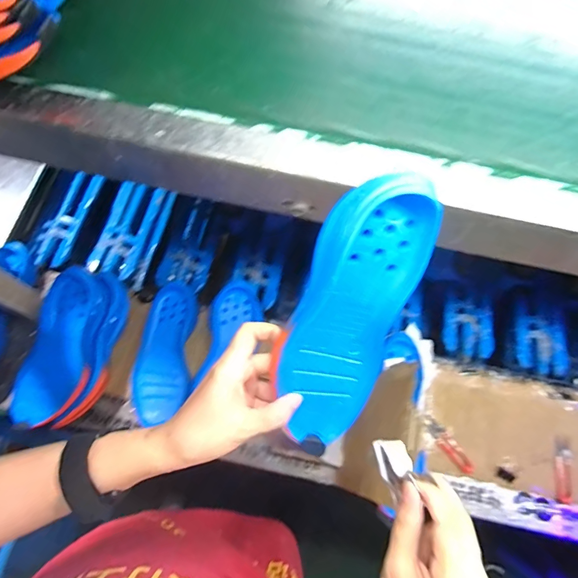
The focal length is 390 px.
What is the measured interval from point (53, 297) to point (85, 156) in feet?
0.919

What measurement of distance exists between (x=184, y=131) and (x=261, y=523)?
65.9 cm

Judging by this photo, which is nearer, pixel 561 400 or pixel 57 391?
pixel 57 391

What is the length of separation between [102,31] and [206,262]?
42.0 cm

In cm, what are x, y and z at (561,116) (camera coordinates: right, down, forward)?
(27.8, -17.6, 39.4)

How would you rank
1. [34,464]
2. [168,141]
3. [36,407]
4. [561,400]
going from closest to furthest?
[34,464]
[168,141]
[36,407]
[561,400]

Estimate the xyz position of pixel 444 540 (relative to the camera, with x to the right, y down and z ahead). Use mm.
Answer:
(110, 177, 272)

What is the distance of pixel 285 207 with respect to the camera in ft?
1.319

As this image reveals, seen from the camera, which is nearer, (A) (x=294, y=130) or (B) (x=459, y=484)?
(A) (x=294, y=130)

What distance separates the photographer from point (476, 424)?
24.97 inches

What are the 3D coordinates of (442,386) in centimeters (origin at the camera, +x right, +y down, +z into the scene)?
(26.4, 16.8, 66.4)

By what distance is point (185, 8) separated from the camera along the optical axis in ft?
1.374

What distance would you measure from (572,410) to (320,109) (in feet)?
2.108

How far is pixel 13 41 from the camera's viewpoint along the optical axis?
32.1 cm

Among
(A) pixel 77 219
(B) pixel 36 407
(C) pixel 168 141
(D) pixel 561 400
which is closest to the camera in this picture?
(C) pixel 168 141

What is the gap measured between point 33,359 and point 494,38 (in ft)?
2.429

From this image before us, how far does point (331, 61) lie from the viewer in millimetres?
405

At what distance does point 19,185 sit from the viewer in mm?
789

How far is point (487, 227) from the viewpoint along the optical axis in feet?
1.212

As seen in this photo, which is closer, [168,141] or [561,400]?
[168,141]

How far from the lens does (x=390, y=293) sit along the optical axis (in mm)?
299

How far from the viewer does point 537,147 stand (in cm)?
37.5

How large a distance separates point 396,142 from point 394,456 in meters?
0.287
